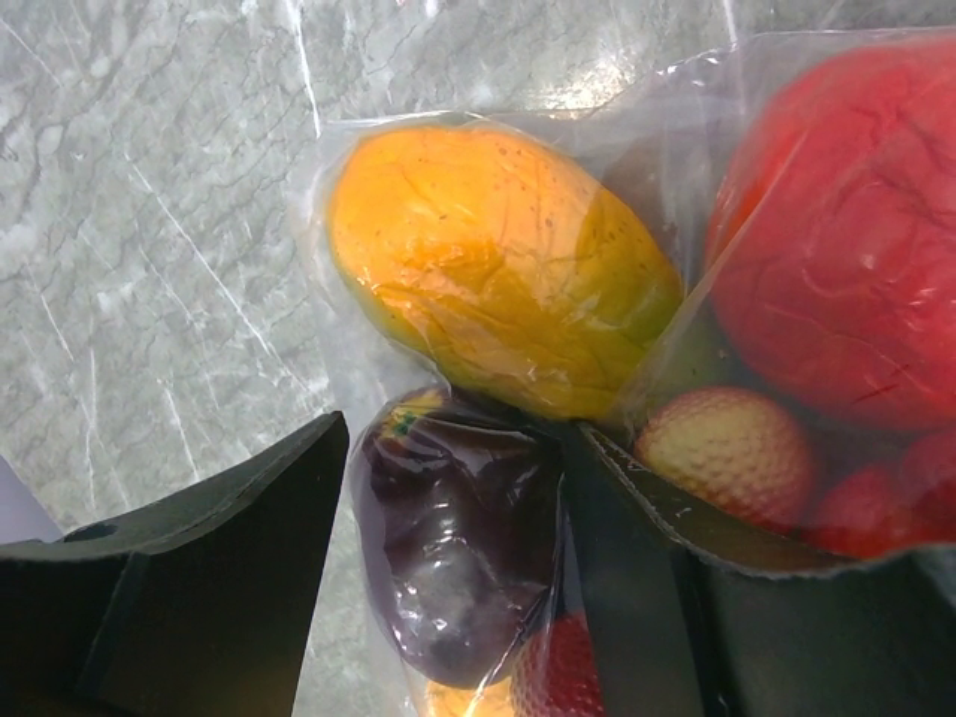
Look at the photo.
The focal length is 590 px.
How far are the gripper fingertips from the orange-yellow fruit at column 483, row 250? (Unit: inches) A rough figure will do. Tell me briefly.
My estimate: 2 inches.
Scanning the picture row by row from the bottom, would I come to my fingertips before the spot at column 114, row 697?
No.
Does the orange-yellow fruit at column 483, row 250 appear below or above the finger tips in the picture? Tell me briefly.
The orange-yellow fruit at column 483, row 250 appears above the finger tips in the picture.
